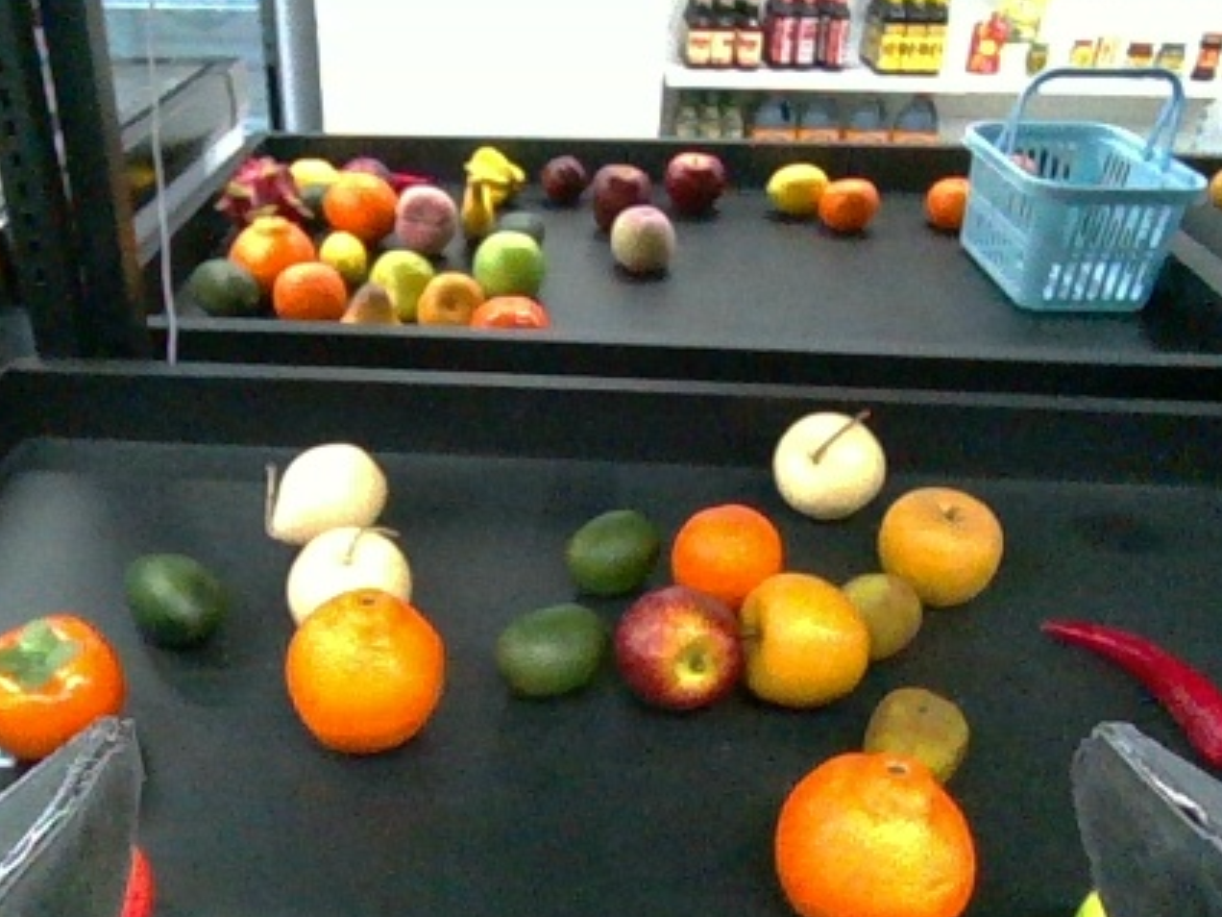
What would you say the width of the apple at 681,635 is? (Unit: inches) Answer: 3 in or so.
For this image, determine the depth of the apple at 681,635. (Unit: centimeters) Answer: 74 cm.
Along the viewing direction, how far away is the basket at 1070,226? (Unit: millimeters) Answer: Roughly 1470 mm.
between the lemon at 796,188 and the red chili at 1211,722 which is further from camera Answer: My answer is the lemon.
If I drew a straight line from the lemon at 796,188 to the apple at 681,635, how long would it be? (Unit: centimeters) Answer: It's about 129 cm.
